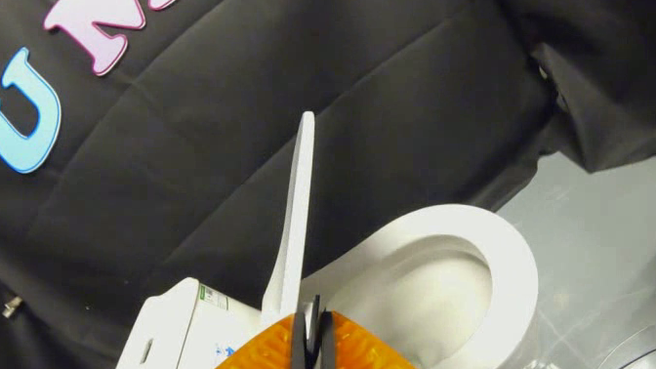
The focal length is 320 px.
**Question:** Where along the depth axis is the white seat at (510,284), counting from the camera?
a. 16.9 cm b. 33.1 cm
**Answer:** b. 33.1 cm

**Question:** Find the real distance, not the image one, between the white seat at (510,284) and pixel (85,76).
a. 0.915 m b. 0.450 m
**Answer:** a. 0.915 m

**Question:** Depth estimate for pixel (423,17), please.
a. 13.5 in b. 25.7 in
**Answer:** b. 25.7 in

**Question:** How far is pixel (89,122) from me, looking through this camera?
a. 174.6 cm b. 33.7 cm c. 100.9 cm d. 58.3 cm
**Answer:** d. 58.3 cm

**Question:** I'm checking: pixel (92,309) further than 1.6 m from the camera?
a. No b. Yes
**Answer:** a. No

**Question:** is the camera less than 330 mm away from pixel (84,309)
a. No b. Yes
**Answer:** a. No

